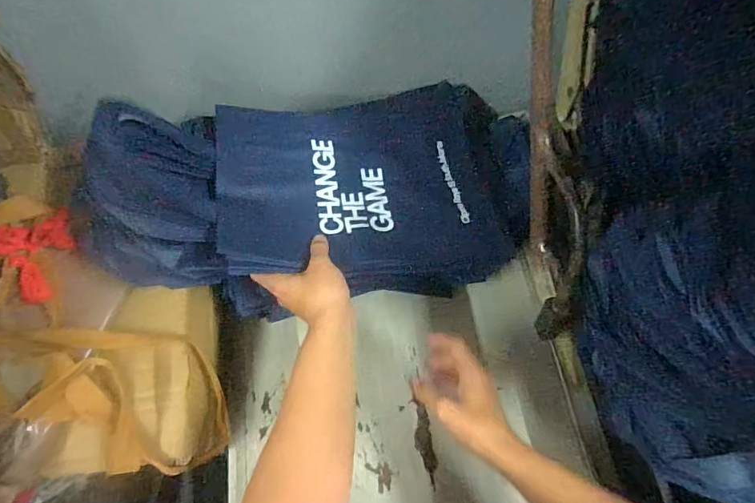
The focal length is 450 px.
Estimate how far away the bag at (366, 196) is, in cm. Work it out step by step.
Opposite edges: (215, 185), (504, 185)
Real size ≈ 37.8 cm
Size in pixels = 504 - 215 = 289 px
Distance from the camera = focal length × real size / size in pixels = 450 × 37.8 / 289 = 58.9 cm
